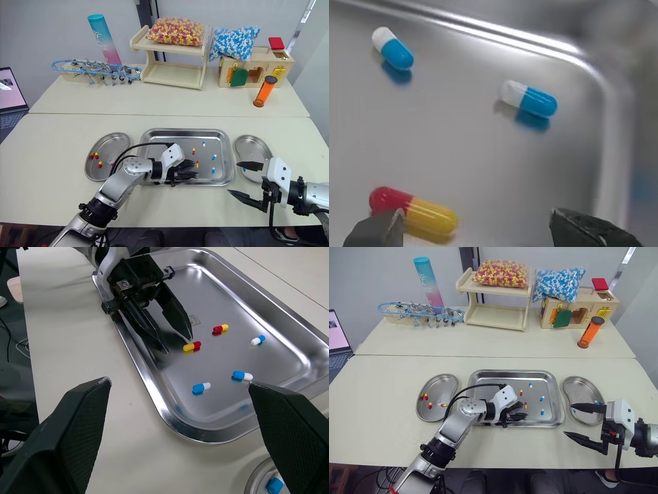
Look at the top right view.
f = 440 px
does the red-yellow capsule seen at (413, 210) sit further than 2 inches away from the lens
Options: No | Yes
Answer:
Yes
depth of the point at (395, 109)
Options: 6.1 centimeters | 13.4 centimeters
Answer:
13.4 centimeters
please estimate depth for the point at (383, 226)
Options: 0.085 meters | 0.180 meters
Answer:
0.085 meters
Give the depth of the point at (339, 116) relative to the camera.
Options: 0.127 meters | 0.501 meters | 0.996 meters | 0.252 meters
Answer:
0.127 meters
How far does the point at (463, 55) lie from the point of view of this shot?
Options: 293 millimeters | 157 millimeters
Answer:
157 millimeters
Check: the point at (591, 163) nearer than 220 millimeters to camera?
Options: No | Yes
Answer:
Yes
